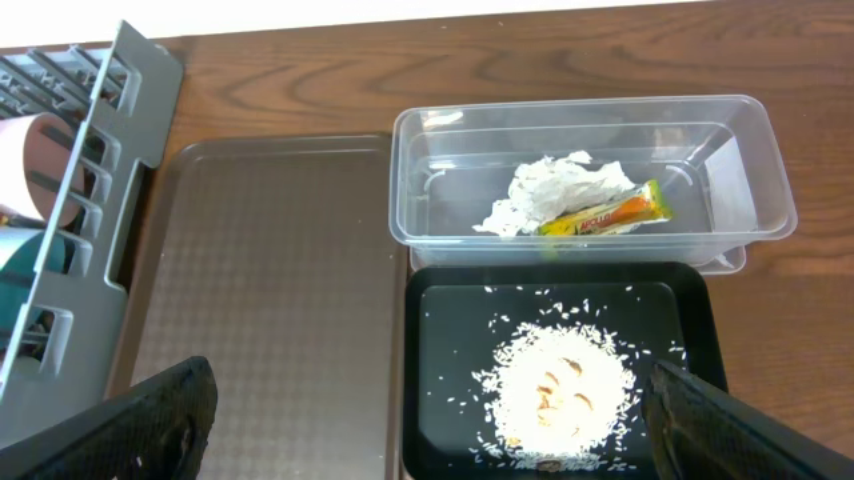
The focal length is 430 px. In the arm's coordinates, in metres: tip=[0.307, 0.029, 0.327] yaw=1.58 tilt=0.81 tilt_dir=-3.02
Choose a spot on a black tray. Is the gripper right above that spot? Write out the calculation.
Black tray: at (659, 312)
Going straight down, the gripper lands at: (468, 405)
Error right in the image ≈ 0.184 m
Error up in the image ≈ 0.082 m
Image right, in the arm's axes = (cos(yaw), sin(yaw)) = (cos(1.58), sin(1.58)) = (-0.009, 1.000)
Image up, in the arm's axes = (-sin(yaw), cos(yaw)) = (-1.000, -0.009)
Move = error right * image right + error up * image up = 0.184 * (-0.009, 1.000) + 0.082 * (-1.000, -0.009) = (-0.084, 0.183) m
New position = tip + move = (0.307, 0.029) + (-0.084, 0.183) = (0.223, 0.212) m
Distance to move = sqrt((-0.084)^2 + 0.183^2) = 0.201 m
Lined up (within 0.02 m)? 0.201 >= 0.02, so no
